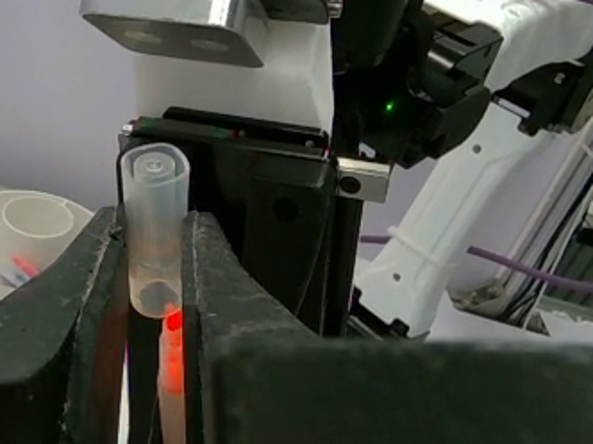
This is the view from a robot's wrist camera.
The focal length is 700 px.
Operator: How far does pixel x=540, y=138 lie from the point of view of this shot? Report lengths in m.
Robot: 0.542
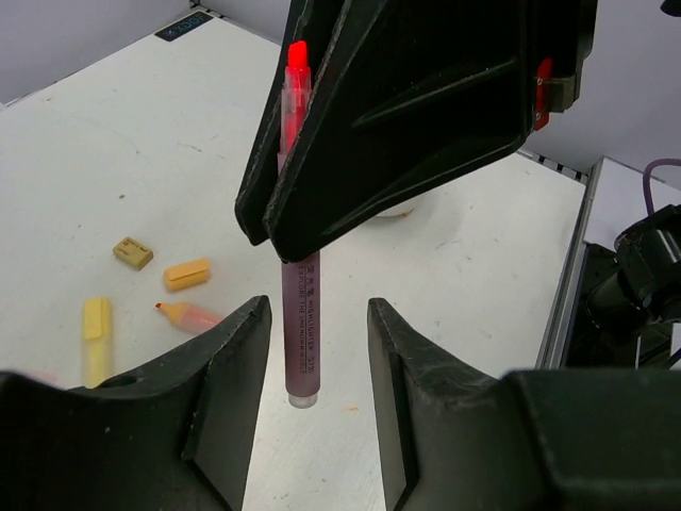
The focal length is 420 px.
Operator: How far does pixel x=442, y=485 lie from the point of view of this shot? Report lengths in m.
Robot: 0.064
